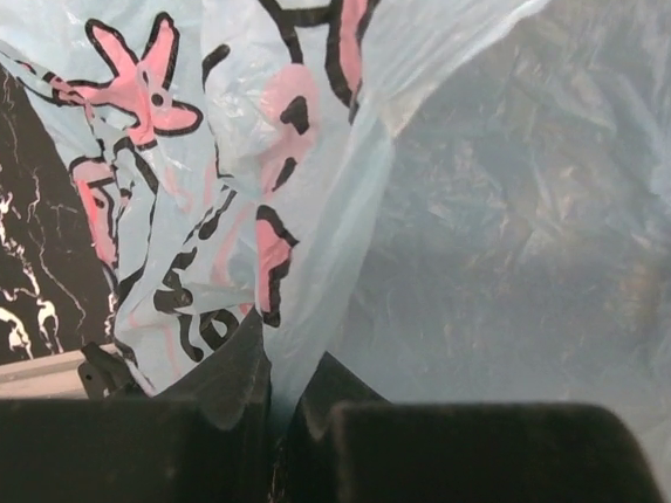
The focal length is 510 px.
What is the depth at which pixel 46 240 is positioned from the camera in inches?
16.34

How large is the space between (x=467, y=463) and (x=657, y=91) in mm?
263

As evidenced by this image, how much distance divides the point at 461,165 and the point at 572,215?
5.5cm

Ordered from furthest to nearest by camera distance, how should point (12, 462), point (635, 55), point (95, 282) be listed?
point (95, 282)
point (635, 55)
point (12, 462)

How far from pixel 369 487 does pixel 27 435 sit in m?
0.022

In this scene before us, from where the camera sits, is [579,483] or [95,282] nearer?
[579,483]

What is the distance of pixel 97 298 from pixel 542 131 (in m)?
0.372

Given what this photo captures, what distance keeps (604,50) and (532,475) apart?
0.246 metres

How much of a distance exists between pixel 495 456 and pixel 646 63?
10.23 inches

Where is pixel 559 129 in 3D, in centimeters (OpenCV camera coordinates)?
(9.8, -5.4, 23.4)

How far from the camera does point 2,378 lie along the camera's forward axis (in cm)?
46.0

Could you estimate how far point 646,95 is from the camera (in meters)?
0.239

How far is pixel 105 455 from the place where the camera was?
3.0 cm

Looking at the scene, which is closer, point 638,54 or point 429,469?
point 429,469

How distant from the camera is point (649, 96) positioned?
0.787 feet

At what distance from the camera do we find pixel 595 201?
242 mm

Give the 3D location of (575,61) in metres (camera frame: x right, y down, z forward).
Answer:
(0.103, -0.082, 0.229)

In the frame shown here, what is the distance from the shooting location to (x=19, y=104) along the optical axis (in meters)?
0.382

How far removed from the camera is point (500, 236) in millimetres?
243

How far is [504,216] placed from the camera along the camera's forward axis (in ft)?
0.790

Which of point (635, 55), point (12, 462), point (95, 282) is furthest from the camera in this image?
point (95, 282)

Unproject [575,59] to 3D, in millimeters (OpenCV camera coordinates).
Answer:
(103, -83, 228)

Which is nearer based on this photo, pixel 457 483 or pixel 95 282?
pixel 457 483
